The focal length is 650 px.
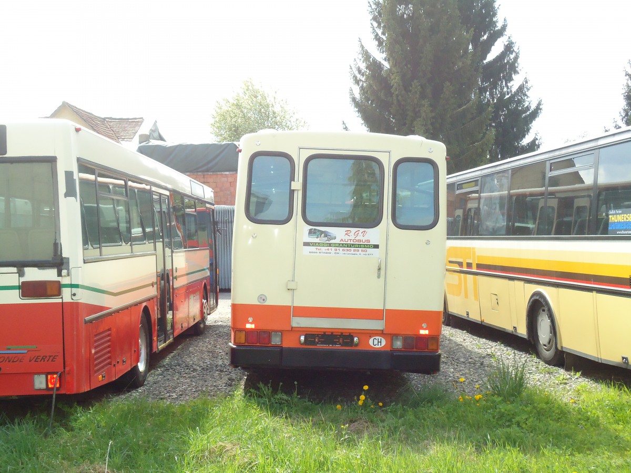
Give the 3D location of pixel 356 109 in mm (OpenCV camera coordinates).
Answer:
(1865, -5813, 29750)

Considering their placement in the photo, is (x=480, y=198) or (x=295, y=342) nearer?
(x=295, y=342)

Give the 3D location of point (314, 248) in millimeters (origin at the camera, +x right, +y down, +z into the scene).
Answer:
(-9, 136, 7156)

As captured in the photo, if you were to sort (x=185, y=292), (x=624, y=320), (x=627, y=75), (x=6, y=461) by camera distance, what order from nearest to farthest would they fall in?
(x=6, y=461) → (x=624, y=320) → (x=185, y=292) → (x=627, y=75)

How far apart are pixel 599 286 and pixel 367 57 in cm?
2379

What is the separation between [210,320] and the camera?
15297 mm

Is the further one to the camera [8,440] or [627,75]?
[627,75]

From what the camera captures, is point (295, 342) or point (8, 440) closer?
point (8, 440)

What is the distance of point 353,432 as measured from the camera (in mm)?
5852

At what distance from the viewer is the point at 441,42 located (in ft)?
92.3

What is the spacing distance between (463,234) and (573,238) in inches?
157

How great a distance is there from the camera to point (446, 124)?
28.1m

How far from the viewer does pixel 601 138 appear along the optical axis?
8078 mm

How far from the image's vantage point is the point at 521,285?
10102 millimetres

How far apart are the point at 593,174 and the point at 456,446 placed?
4.50 meters

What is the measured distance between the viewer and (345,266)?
715cm

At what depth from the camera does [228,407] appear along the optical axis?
646 cm

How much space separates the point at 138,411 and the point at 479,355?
597cm

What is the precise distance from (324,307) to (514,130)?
2938 centimetres

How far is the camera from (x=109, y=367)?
673 centimetres

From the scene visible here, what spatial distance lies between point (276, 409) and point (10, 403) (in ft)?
10.2

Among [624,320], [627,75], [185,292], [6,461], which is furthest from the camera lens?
[627,75]

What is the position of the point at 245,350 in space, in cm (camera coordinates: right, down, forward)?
(-76, 123, 702)
